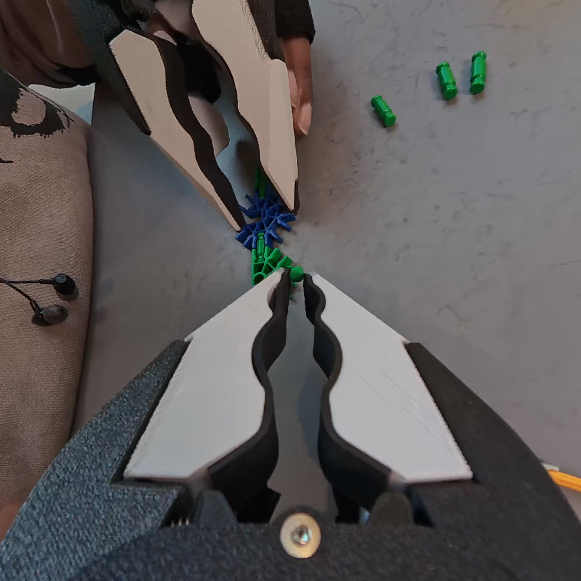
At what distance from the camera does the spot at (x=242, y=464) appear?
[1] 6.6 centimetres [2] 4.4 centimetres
[1] 6.6 centimetres

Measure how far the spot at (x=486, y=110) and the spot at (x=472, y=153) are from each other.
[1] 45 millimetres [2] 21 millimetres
[2] 21 millimetres

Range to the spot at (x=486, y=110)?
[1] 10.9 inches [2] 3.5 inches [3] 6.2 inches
[3] 6.2 inches

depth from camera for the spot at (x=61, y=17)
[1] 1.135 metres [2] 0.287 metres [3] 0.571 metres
[2] 0.287 metres

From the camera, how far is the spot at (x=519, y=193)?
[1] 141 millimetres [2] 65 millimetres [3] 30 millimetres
[1] 141 millimetres

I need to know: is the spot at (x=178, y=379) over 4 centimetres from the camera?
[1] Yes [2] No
[1] Yes

